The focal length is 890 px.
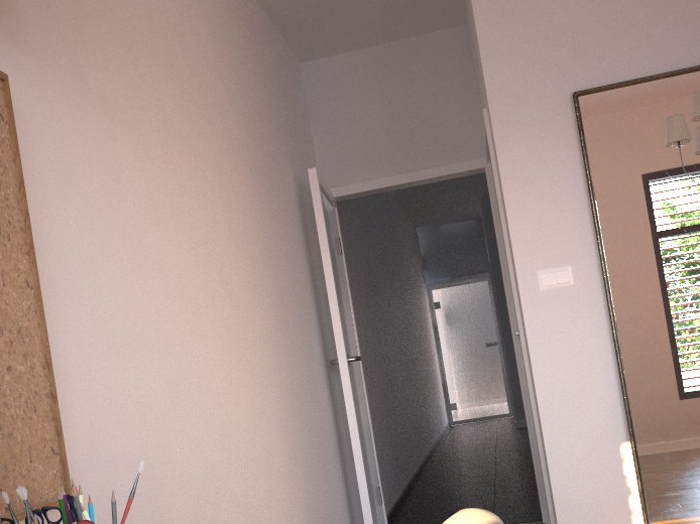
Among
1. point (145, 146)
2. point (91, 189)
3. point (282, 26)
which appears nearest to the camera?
point (91, 189)

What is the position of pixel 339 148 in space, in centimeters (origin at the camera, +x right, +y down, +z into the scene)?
(-7, -67, 544)

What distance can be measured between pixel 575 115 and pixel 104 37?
209cm

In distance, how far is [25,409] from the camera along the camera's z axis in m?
1.55

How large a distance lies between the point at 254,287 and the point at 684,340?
5.67 ft

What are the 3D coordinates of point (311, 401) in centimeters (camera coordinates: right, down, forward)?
(-18, 65, 411)

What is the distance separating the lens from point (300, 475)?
3634 mm

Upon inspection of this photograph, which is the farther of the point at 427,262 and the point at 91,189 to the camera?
the point at 427,262

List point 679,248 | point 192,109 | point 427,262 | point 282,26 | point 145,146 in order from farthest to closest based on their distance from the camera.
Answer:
point 427,262 > point 282,26 > point 679,248 > point 192,109 > point 145,146

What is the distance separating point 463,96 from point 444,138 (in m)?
0.26

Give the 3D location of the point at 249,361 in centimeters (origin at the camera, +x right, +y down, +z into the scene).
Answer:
(-36, 36, 321)

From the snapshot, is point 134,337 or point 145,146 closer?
point 134,337

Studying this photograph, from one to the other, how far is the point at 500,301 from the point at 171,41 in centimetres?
865

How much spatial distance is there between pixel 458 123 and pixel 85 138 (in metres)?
3.45

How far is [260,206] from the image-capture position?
12.6ft

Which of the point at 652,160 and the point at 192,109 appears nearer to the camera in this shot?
the point at 192,109

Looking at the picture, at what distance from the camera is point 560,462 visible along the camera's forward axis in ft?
12.0

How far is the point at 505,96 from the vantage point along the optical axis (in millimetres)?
3848

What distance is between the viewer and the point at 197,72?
3.25m

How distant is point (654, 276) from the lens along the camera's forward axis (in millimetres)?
3668

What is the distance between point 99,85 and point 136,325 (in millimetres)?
626

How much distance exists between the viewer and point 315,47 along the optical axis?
5.33m

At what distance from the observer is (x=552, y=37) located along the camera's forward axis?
3841 millimetres
